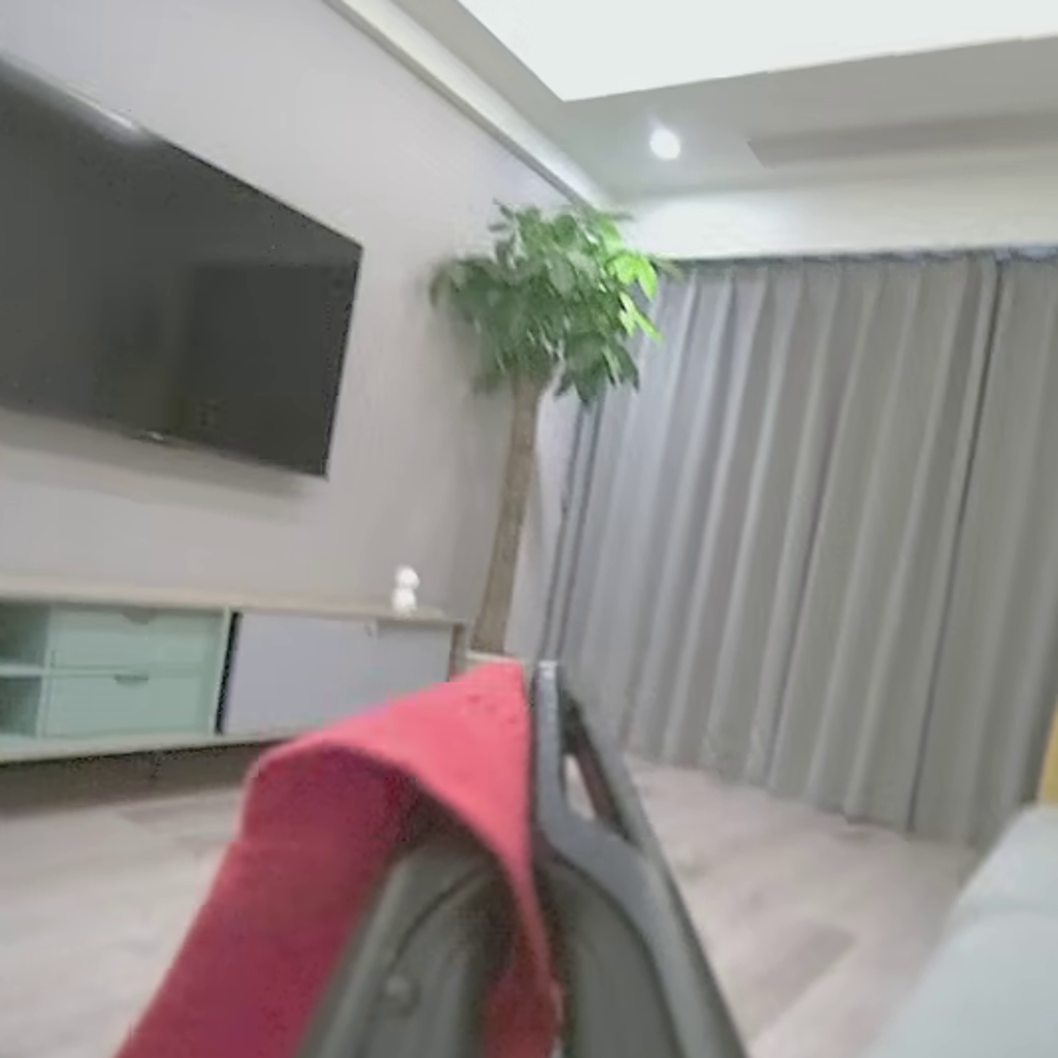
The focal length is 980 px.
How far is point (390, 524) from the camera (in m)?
3.35
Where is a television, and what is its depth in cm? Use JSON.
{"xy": [128, 303], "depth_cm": 233.5}
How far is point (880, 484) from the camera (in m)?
3.56
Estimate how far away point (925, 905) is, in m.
2.52
